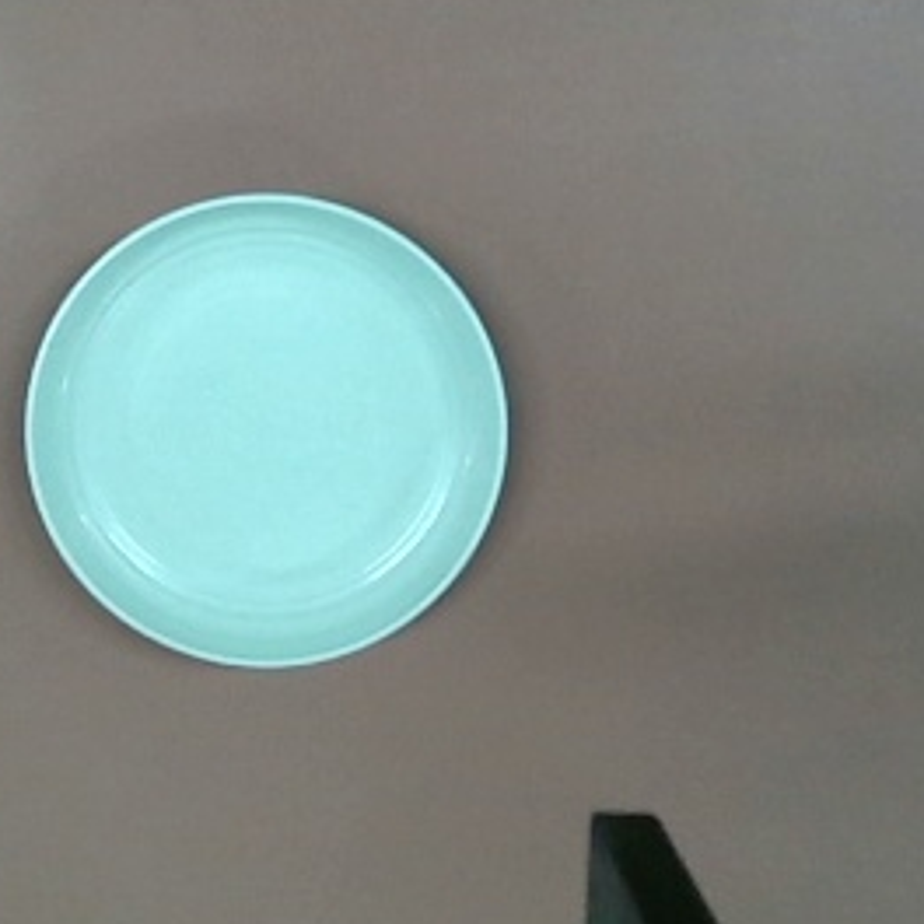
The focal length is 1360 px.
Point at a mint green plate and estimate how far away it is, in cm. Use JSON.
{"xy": [264, 397], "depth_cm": 58.1}
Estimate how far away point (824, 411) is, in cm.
58.7
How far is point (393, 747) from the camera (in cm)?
60.3
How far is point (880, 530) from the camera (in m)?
0.592
